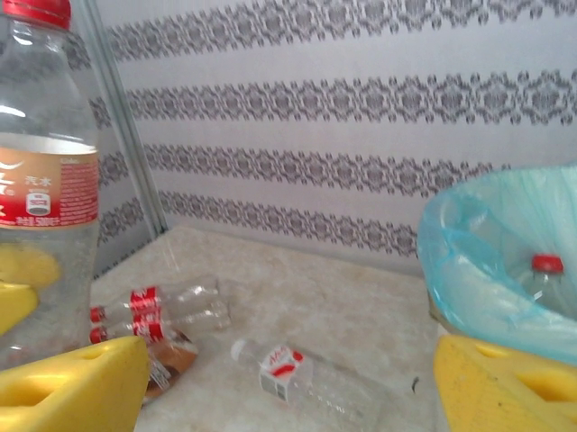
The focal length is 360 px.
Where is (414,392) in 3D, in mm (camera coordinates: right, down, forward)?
(174, 240, 487)

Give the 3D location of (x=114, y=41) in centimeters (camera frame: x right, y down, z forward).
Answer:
(-39.5, -40.6, 79.9)

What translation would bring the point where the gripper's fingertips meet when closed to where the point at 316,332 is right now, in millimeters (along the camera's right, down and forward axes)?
(47, 157, 511)

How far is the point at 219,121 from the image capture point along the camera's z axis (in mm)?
770

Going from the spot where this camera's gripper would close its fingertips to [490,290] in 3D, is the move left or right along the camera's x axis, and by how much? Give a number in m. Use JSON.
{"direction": "right", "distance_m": 0.134}

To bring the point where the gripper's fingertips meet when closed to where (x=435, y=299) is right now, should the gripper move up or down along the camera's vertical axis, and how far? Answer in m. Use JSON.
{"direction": "down", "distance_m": 0.030}

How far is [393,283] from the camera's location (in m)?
0.692

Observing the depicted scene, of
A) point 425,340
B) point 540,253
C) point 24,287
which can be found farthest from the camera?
point 425,340

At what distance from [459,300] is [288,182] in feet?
1.747

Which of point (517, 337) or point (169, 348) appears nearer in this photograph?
point (517, 337)

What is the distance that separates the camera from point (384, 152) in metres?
0.628

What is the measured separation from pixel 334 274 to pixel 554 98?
463 millimetres

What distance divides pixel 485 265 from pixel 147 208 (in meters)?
0.919

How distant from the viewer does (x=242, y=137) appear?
761 mm

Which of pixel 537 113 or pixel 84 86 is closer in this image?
pixel 537 113

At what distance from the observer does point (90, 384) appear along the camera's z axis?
0.224 feet

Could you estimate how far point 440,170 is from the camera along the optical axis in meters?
0.595

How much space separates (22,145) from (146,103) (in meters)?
0.732

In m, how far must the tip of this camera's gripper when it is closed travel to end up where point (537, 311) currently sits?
0.191

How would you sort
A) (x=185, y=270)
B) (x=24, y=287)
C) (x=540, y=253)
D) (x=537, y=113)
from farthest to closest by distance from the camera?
(x=185, y=270) > (x=537, y=113) > (x=540, y=253) > (x=24, y=287)

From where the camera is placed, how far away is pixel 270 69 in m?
0.658

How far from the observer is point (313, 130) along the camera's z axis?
673mm

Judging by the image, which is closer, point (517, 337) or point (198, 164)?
point (517, 337)

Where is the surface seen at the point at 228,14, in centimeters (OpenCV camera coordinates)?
(-11.0, -37.6, 64.4)

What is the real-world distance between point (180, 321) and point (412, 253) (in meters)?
0.451

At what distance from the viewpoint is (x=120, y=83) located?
2.781 feet

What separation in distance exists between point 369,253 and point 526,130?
35.5 cm
